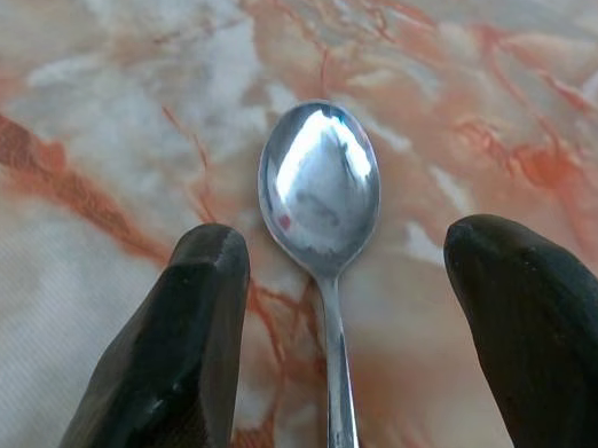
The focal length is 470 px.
Input: Give me the range from the camera to point x=472, y=278.
(a) 21 mm
(b) 187 mm
(c) 44 mm
(d) 91 mm
Output: (d)
Input: Give me the range from the camera to the metal spoon at x=321, y=194.
(a) 152 mm
(b) 86 mm
Output: (a)
Input: Give me the range from the camera to point x=480, y=77.
(a) 213 mm
(b) 355 mm
Output: (a)
